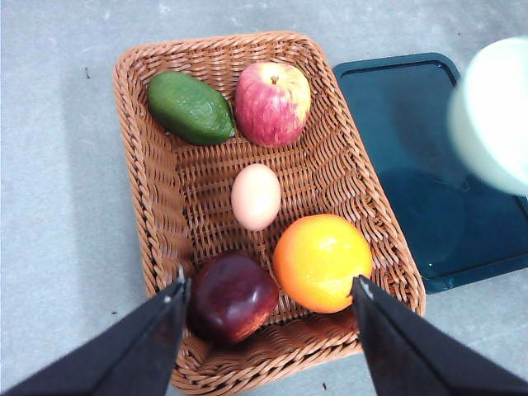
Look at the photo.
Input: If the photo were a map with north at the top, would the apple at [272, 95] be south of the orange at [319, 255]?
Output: no
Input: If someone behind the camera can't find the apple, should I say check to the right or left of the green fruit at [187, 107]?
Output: right
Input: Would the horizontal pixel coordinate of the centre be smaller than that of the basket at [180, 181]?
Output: no
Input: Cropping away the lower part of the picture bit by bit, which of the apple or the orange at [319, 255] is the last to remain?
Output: the apple
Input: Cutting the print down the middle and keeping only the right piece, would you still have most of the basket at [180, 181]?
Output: no
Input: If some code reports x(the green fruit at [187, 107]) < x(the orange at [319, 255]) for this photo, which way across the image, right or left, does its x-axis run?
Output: right
